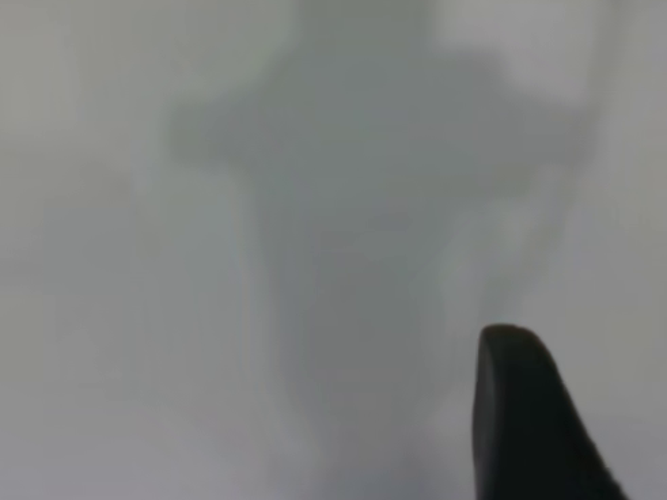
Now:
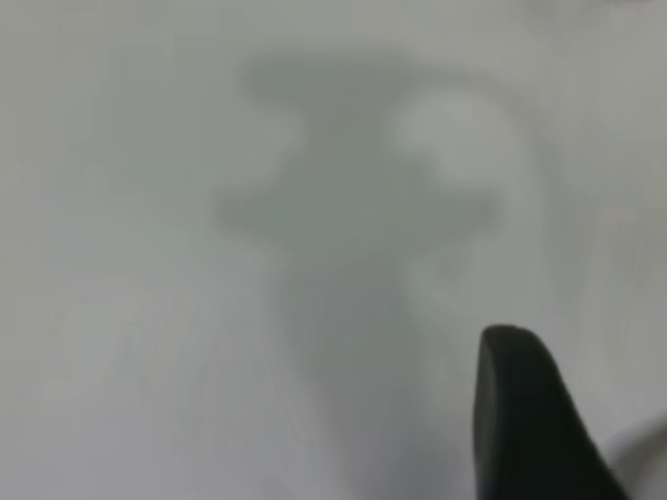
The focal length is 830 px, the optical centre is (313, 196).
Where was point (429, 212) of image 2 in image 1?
[645, 134]
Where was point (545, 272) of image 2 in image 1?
out of view
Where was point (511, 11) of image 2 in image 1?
out of view
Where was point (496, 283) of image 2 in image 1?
out of view
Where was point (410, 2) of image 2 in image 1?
out of view
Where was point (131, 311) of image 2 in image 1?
[140, 117]
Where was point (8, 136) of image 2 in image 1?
out of view
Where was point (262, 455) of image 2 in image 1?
[257, 378]
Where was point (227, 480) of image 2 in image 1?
[196, 392]
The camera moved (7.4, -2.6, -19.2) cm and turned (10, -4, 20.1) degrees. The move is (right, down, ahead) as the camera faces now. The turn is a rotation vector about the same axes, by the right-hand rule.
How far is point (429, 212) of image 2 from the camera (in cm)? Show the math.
In image 1: (645, 134)
Lens distortion: small
Without the rotation = (645, 134) rotated by (-10, 4, -20.1) degrees = (692, 154)
Disparity in x = 692 − 429 = 263 px
Pixels from centre = 692 − 313 = 379 px
Depth = (focal length × move right − pixels from centre × move ahead) / disparity = (830 × 7.4 − 379 × (-19.2)) / 263 = (6142 − (-7276.8)) / 263 = 13418.8 / 263 = 51.0 cm
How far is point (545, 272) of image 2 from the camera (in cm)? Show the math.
In image 1: out of view, so can't triangulate
Depth by eye ≈ 51.4 cm
